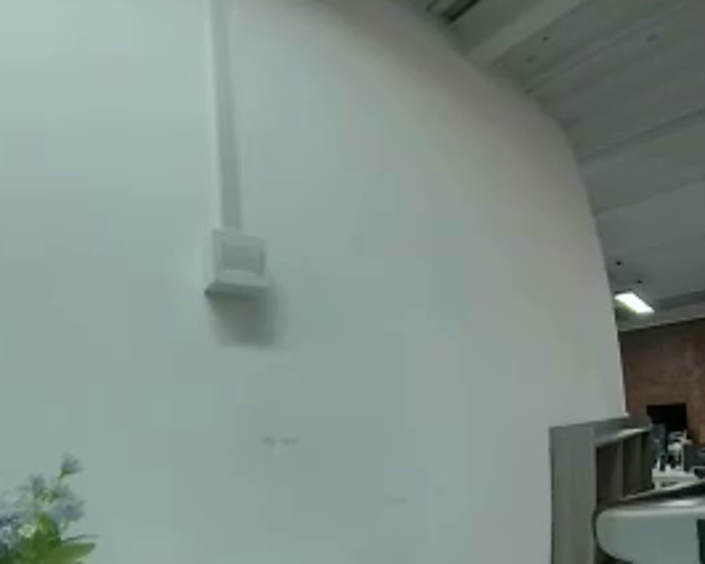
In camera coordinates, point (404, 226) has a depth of 87.7 cm.
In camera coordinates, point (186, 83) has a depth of 65.4 cm.
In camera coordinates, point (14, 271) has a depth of 39.0 cm.
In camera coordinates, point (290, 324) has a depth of 61.4 cm.
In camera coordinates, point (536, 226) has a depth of 137.3 cm.
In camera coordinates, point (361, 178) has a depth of 84.1 cm.
